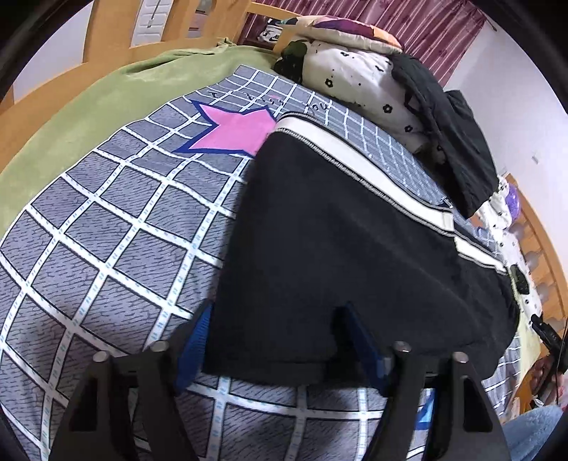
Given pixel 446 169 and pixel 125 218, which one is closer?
pixel 125 218

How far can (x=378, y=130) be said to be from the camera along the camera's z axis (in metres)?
0.427

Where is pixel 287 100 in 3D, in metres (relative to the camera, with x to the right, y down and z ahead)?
(0.012, -0.274, 0.346)

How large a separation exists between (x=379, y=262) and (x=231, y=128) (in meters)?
0.205

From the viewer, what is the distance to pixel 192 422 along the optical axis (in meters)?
0.068

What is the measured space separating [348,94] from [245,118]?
38.0 centimetres

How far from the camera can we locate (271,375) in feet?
0.309

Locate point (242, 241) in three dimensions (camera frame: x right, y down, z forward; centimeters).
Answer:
(-2.2, -0.2, 12.4)

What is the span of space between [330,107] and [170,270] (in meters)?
0.445

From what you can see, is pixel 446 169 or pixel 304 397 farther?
pixel 446 169

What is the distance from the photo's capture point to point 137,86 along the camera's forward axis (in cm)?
20.7

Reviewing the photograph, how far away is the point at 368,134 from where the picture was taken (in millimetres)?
402

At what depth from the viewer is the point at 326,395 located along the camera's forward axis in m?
0.098

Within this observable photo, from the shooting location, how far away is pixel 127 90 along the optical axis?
7.55 inches

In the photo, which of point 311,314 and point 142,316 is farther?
point 311,314

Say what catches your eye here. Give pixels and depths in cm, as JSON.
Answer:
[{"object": "grid-patterned bedspread", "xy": [107, 227], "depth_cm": 10.1}]

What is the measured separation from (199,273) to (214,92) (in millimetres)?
297

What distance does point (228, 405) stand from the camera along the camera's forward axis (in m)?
0.079
